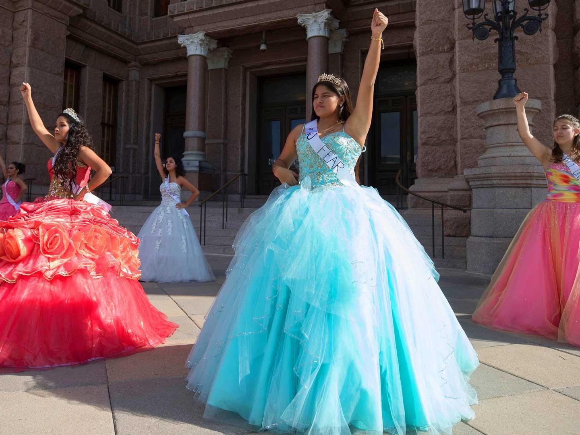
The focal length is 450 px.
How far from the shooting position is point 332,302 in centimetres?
219

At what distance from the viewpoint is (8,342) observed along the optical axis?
2.93 meters

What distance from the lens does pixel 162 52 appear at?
53.6 feet

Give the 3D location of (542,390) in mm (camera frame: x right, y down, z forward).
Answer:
(1518, 1045, 2859)

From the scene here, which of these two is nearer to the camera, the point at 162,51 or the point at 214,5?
the point at 214,5

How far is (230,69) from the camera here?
1544 centimetres

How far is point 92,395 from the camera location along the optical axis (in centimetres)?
250

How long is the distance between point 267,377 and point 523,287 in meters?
3.24

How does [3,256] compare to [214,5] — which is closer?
[3,256]

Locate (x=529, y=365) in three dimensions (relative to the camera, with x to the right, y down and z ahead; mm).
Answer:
(1692, 1047, 3350)

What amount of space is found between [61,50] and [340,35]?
8420 mm

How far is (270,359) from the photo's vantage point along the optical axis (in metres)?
2.22

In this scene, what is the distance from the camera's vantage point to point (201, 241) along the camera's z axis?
1060 centimetres

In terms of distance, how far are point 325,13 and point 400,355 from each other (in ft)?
38.6

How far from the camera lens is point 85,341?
3.15m

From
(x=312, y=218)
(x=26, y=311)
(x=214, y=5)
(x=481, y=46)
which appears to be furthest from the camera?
(x=214, y=5)

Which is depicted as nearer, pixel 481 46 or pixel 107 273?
pixel 107 273

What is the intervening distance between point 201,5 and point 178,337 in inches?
479

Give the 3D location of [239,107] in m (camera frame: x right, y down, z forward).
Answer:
(-1.72, -3.73, 15.28)

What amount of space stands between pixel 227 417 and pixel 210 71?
579 inches

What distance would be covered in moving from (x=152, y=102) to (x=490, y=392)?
16.4 m

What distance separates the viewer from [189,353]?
312cm

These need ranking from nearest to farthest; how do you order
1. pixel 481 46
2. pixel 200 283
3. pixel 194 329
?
pixel 194 329
pixel 200 283
pixel 481 46
